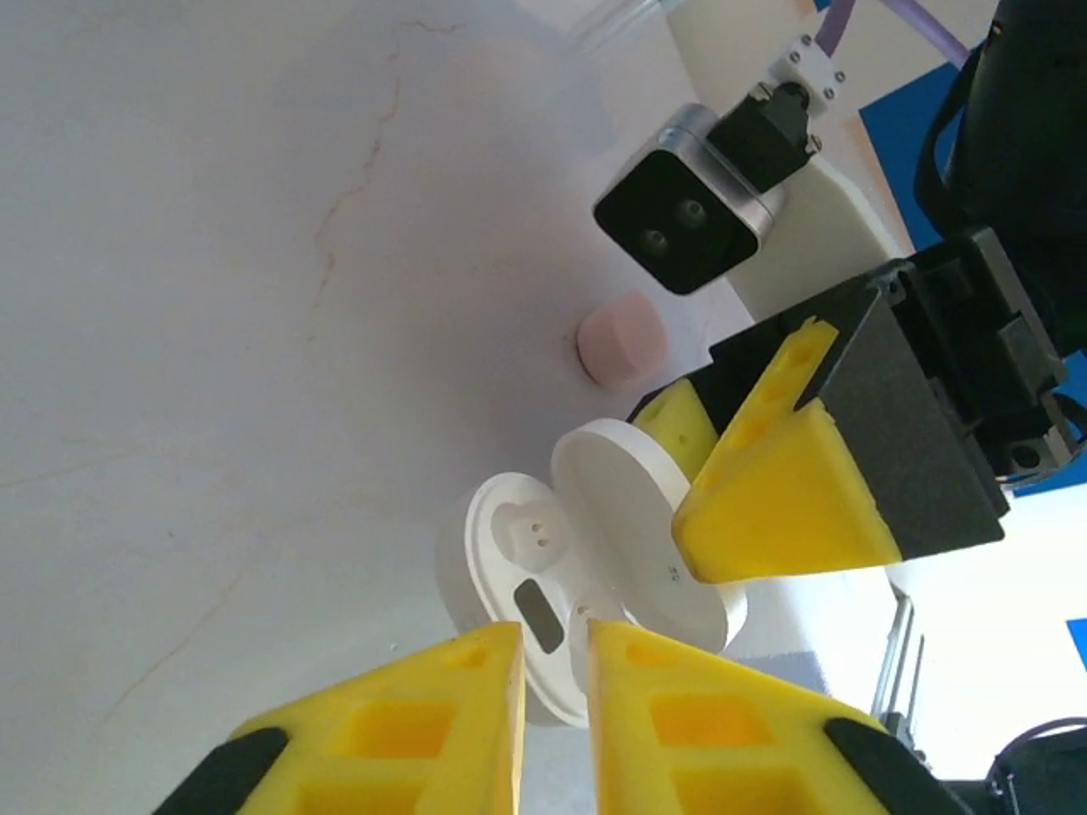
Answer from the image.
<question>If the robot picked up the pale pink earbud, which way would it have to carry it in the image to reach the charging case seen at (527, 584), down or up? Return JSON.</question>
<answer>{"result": "down"}</answer>
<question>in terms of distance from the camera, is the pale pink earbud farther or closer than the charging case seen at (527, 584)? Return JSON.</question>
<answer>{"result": "farther"}</answer>
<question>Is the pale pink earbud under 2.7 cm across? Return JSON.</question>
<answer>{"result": false}</answer>
